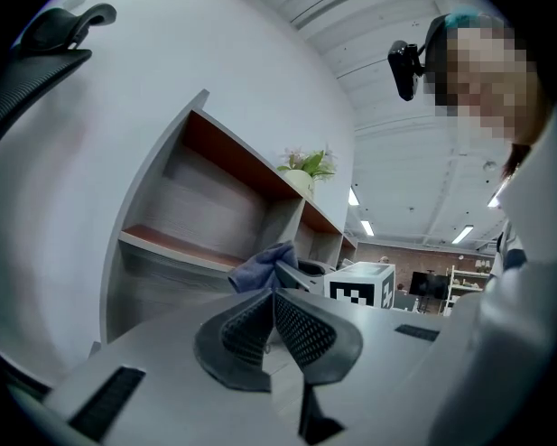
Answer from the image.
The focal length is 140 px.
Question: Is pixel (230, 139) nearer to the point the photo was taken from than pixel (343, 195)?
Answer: yes

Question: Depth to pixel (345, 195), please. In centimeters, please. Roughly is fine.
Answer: about 88 cm

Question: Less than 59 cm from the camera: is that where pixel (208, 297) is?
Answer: yes

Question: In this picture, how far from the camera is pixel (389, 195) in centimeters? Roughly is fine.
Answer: about 243 cm

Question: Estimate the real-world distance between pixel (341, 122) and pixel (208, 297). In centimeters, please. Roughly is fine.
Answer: about 132 cm

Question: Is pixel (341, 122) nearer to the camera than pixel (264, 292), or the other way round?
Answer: pixel (264, 292)

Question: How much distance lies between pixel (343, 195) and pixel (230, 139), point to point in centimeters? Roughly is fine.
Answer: about 84 cm

